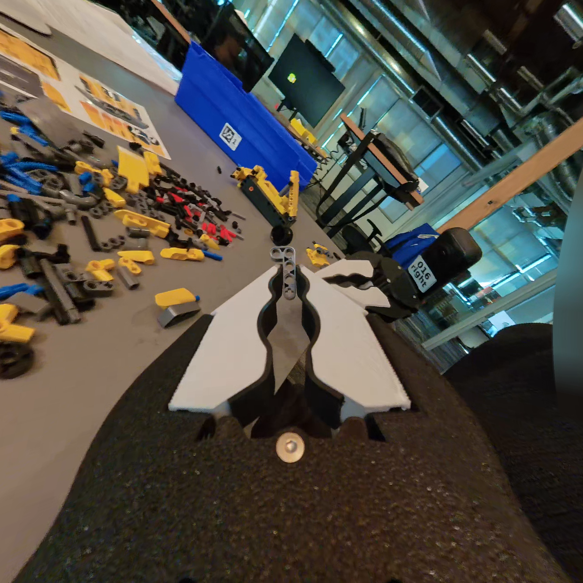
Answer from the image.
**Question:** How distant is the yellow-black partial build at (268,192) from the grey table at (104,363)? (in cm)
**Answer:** 36.5 centimetres

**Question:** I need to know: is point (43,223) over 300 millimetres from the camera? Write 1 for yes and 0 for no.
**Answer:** 0

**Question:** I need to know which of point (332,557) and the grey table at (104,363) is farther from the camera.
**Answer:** the grey table at (104,363)

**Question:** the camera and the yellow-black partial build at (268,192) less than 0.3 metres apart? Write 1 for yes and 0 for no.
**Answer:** 0

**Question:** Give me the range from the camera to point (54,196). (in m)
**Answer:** 0.169 metres

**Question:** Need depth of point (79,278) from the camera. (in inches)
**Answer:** 5.6 inches

